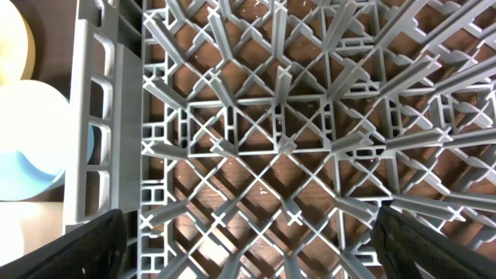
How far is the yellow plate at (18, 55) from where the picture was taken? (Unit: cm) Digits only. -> 30.7
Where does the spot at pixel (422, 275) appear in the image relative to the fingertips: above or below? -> below
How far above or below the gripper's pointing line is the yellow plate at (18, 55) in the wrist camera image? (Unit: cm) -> 3.7 up
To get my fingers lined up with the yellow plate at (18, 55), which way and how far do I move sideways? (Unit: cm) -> 28.1 left
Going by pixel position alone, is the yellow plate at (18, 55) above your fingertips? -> yes
